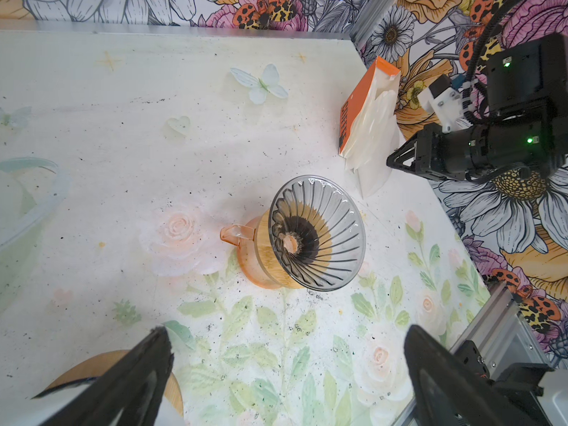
How far apart, point to point, are the surface at column 44, row 49 and the surface at column 516, row 130 in cm? Roughly is fine. Digits only.

62

Going by depth from the camera, is the surface at column 516, row 130 the nearer one relative to the surface at column 471, row 356? Write 1 for yes and 0 for no.

1

What depth would a depth sensor at the camera report for the surface at column 391, row 89 in cm? Roughly is fine. Digits only.

42

Camera-wise, the surface at column 232, row 307 or the surface at column 234, row 50, which is closer?

surface at column 232, row 307

Depth to the surface at column 44, row 49, please. (Unit: cm) Roughly is fine. Digits only.

34

